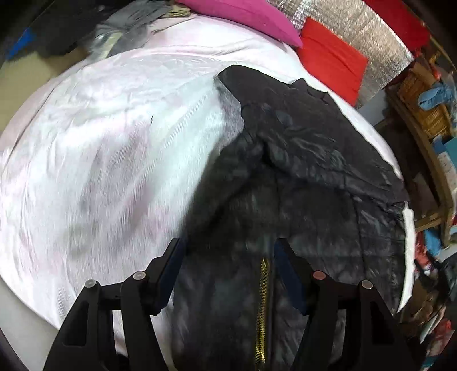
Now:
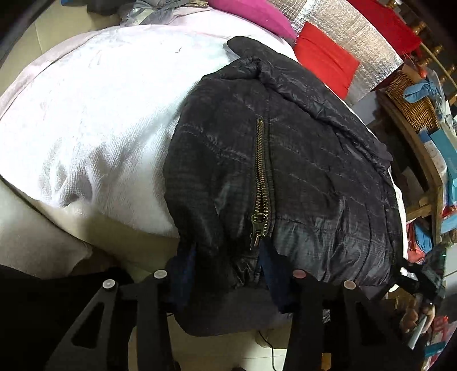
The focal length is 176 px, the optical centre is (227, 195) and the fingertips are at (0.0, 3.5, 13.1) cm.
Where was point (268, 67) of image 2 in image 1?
[280, 149]
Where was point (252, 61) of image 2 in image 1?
[256, 141]
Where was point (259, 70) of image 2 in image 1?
[265, 152]
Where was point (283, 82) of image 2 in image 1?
[298, 161]
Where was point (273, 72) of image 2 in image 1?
[286, 149]
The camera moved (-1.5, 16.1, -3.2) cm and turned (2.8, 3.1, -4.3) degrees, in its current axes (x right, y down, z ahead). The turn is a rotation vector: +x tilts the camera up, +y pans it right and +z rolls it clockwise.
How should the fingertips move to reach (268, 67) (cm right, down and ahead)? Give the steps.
Match in image 1: (280, 149)
Lens distortion: too large to triangulate
Depth ≈ 22.3 cm
Right of the camera ≈ 6.5 cm
Down from the camera ≈ -20.8 cm
From the fingertips = (right, down, depth) − fingertips = (6.5, -20.8, 22.3) − (0.0, 3.5, 13.1) = (6.5, -24.3, 9.2) cm
Would closing now pinch that exact spot? no
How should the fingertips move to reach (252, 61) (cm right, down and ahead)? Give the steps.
Match in image 1: (256, 141)
Lens distortion: too large to triangulate
Depth ≈ 21.8 cm
Right of the camera ≈ 3.8 cm
Down from the camera ≈ -21.4 cm
From the fingertips = (right, down, depth) − fingertips = (3.8, -21.4, 21.8) − (0.0, 3.5, 13.1) = (3.8, -24.9, 8.7) cm
Would closing now pinch that exact spot? no
